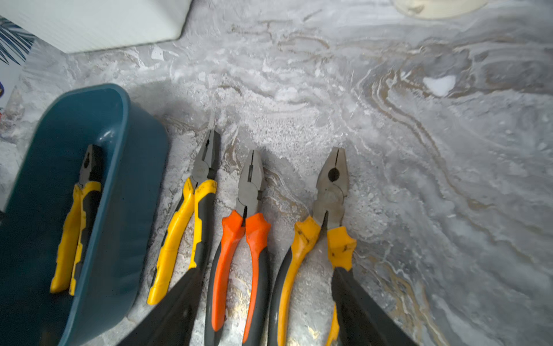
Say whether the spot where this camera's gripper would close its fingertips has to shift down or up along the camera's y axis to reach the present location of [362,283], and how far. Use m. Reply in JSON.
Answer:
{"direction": "down", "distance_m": 0.029}

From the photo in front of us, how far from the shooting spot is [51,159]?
24.6 centimetres

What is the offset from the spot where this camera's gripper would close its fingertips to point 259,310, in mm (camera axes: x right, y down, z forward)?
(-7, 51, 55)

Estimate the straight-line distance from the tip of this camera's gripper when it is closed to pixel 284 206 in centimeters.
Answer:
8.8

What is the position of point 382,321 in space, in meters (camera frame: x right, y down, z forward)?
(0.036, 0.044, 0.061)

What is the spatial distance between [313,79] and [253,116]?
0.072 metres

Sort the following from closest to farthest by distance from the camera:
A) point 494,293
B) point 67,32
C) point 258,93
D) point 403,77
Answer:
point 494,293 < point 403,77 < point 258,93 < point 67,32

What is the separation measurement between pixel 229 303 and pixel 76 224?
230mm

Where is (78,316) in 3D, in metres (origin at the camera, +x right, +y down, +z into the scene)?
(-0.146, 0.105, 0.149)

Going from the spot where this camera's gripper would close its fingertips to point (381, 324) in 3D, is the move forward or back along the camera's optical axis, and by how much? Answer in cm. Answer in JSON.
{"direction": "back", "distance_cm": 3.6}

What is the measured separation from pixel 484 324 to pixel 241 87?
0.269 m

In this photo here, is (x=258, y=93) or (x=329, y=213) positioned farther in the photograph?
(x=258, y=93)

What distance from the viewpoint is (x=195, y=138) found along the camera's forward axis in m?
0.235

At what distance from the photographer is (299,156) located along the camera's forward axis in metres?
0.186

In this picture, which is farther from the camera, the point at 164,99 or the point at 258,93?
the point at 164,99

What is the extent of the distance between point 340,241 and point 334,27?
203 mm

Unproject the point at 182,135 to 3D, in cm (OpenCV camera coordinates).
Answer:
(-10.7, -4.0, 24.3)

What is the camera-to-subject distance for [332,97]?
18.9cm

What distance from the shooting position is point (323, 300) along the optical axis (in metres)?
0.152

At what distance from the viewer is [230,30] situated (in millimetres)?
260

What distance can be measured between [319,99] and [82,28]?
385 mm

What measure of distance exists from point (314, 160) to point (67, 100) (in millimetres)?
299

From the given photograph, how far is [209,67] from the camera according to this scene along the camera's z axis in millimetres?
257

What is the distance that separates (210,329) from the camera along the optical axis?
0.523 feet

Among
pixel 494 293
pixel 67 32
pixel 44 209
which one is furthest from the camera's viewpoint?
pixel 67 32

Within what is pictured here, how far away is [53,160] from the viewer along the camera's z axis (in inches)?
9.76

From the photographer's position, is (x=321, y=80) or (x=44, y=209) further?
(x=44, y=209)
